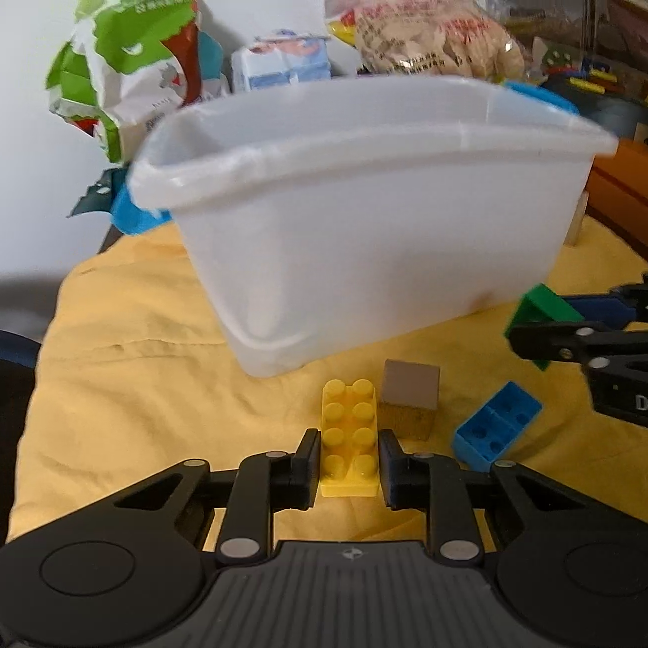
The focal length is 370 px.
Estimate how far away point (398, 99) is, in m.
0.263
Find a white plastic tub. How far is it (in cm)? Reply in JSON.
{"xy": [339, 215], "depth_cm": 15.4}
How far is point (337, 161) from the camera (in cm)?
12.5
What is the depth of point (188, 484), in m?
0.080
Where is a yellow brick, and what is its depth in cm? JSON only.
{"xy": [350, 471], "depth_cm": 13.4}
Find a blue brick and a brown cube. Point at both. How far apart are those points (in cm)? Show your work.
Blue brick: pixel (499, 421), depth ≈ 17.1 cm
Brown cube: pixel (408, 397), depth ≈ 17.4 cm
Gap across the image ≈ 4.8 cm
Depth gap = 17.4 − 17.1 = 0.3 cm
Distance = √(gap across the image² + depth gap²) = √(4.8² + 0.3²) = 4.8 cm
